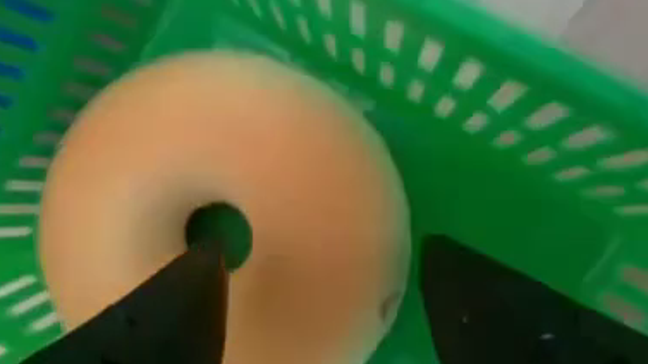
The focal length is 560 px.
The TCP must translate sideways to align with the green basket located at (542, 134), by 0.040 m to the right.
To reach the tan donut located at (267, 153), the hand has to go left.
